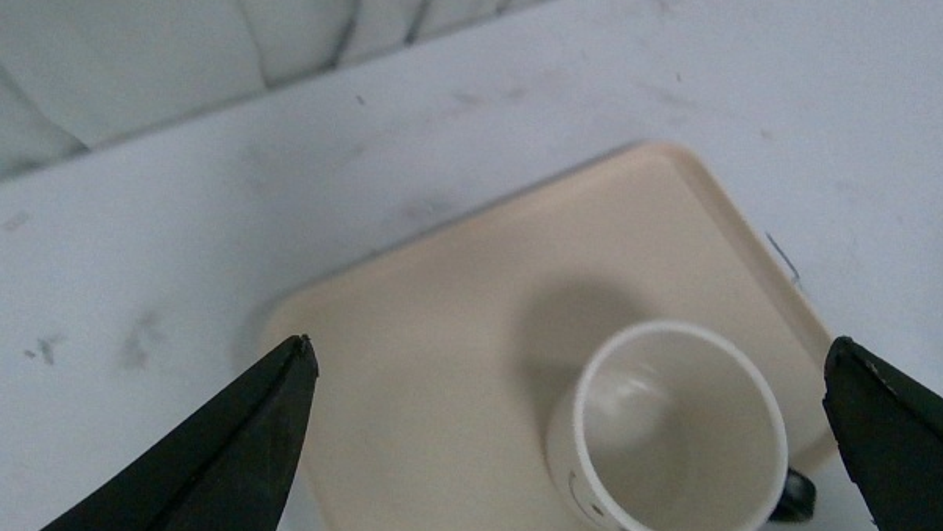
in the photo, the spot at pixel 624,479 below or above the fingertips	below
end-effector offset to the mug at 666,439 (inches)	right 3.1, down 8.0, forward 5.9
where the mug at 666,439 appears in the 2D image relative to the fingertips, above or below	below
